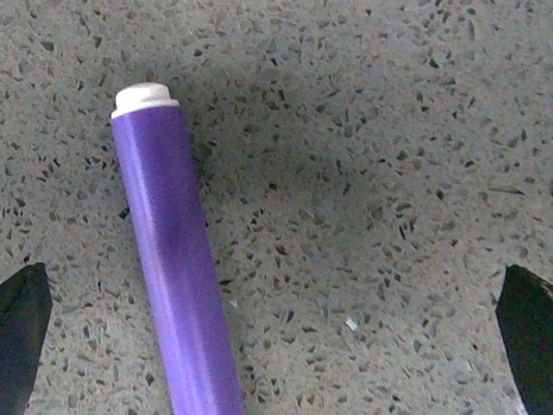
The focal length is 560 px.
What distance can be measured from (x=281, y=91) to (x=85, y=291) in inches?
2.61

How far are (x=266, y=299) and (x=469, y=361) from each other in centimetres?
5.0

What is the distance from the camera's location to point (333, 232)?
13.5cm

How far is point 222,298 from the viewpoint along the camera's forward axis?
0.436 feet

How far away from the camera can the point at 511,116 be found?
0.139 m

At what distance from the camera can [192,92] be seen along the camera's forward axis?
0.426ft

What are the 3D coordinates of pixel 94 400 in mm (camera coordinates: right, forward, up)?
(-43, 129, -45)

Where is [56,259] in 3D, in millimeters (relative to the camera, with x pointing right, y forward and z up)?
(-52, 128, -12)

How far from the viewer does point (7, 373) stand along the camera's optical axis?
82mm

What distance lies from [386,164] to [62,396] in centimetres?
9.4

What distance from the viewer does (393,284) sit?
137 millimetres

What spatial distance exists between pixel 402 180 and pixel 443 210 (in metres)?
0.012

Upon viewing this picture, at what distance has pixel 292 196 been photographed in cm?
13.4

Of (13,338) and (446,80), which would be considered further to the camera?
(446,80)

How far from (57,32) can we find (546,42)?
0.389 feet

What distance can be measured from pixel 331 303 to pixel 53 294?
0.066m

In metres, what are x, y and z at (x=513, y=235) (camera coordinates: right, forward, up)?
(0.056, 0.140, -0.006)

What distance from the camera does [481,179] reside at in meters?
0.139

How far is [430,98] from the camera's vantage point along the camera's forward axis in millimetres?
137

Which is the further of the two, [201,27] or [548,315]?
[201,27]
